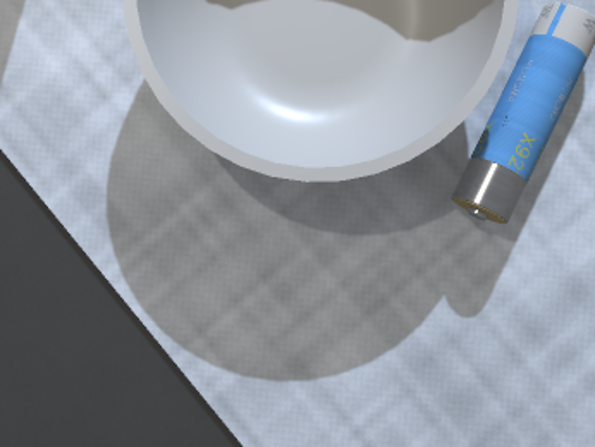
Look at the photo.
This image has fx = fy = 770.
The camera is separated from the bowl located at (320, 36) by 19 cm.
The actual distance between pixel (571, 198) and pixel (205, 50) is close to 9 cm.
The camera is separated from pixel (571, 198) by 19 cm.
